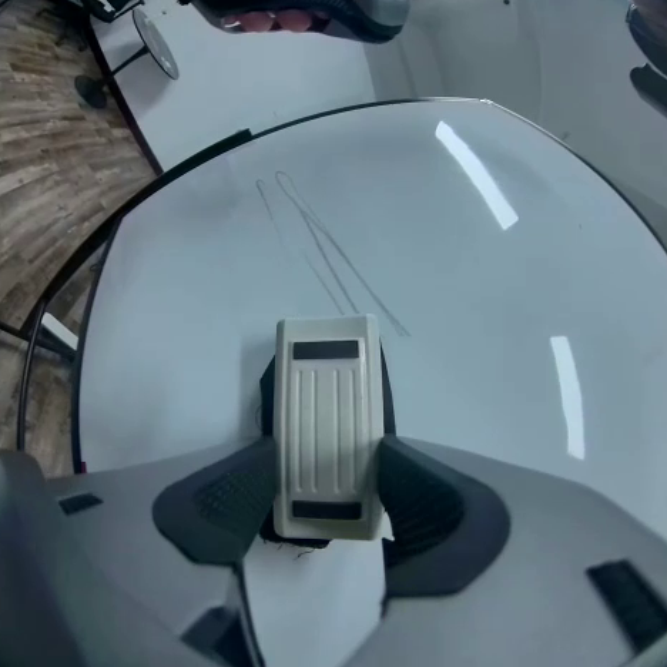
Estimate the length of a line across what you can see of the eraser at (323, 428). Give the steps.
Physical size ≈ 5.1 cm
Endpoints: (272, 428), (384, 428)
Size in pixels = 384 − 272 = 112 px
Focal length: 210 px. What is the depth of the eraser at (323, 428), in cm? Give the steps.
Depth = focal length × physical size / size in pixels = 210 × 5.1 / 112 = 9.6 cm
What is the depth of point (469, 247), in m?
0.144
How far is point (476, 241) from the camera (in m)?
0.145
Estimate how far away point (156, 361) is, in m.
0.166
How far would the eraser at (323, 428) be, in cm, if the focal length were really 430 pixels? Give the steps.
Depth = focal length × physical size / size in pixels = 430 × 5.1 / 112 = 19.6 cm
